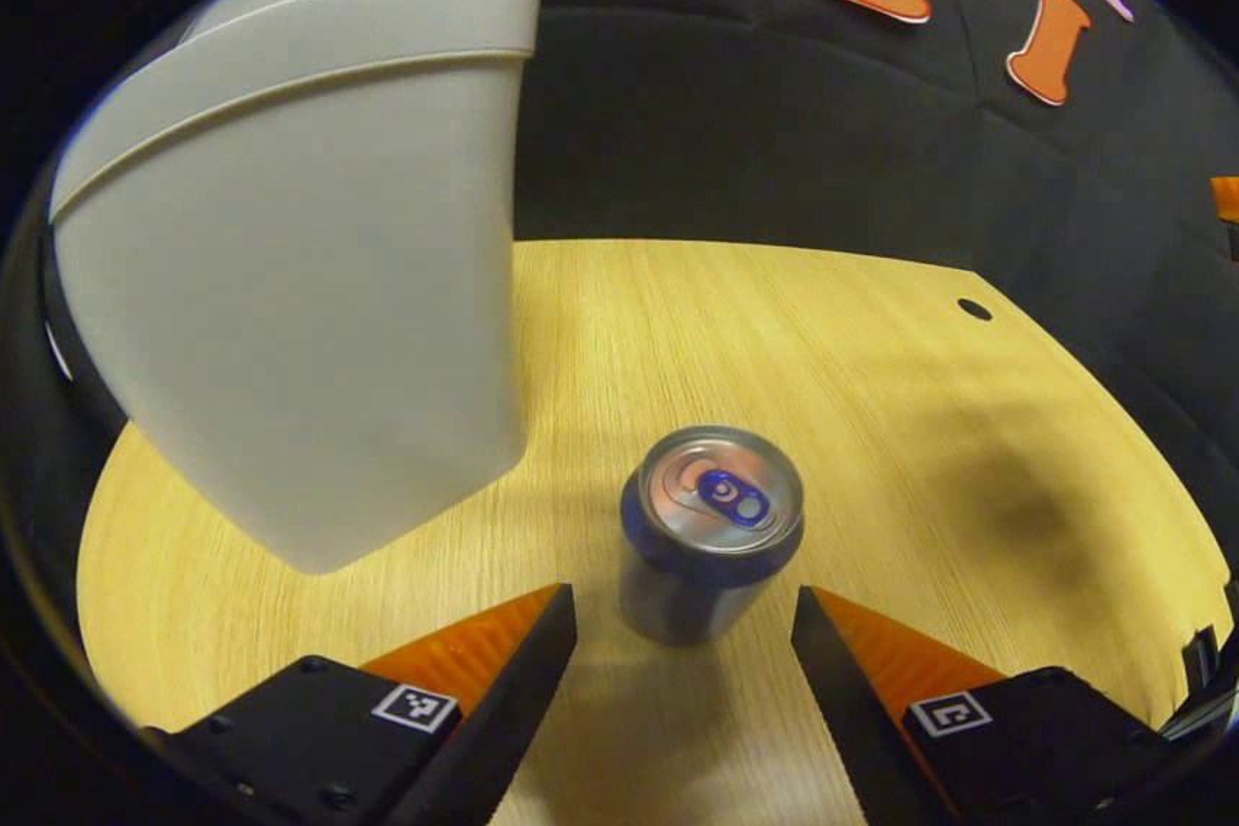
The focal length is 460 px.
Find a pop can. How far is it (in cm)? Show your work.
Pixel: (712, 505)
Endpoints: (626, 535), (802, 535)
Size in the image = 802 - 626 = 176 px
Actual size ≈ 5.7 cm
Depth = focal length × actual size / size in the image = 460 × 5.7 / 176 = 14.9 cm
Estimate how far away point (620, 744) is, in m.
0.165
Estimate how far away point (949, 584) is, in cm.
24.7
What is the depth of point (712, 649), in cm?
20.9
